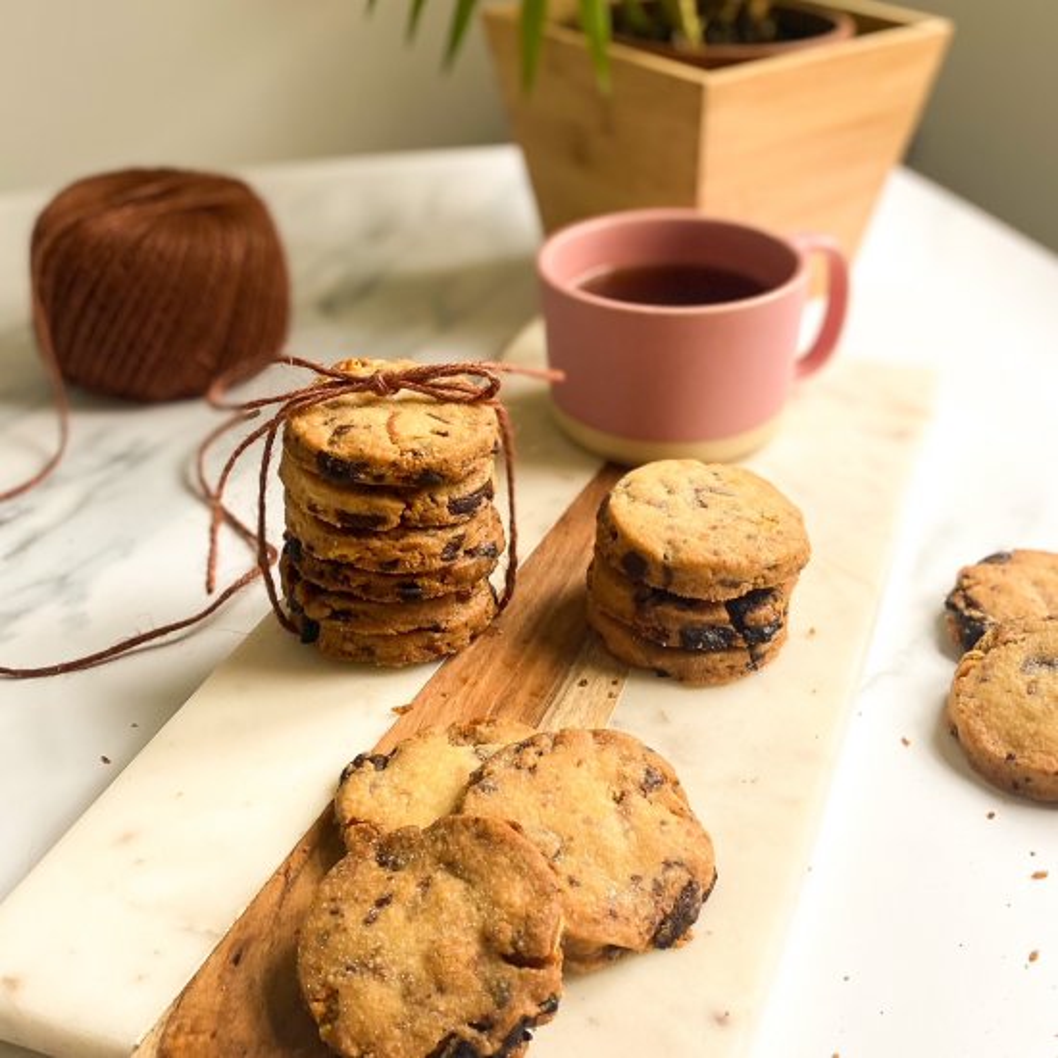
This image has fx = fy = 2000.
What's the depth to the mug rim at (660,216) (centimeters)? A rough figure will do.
69
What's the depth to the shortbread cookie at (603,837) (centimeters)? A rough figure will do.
51
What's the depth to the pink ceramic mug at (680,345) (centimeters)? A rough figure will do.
64
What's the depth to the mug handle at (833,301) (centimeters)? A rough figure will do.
71
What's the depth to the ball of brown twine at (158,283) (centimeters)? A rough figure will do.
68
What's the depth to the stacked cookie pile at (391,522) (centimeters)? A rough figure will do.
55
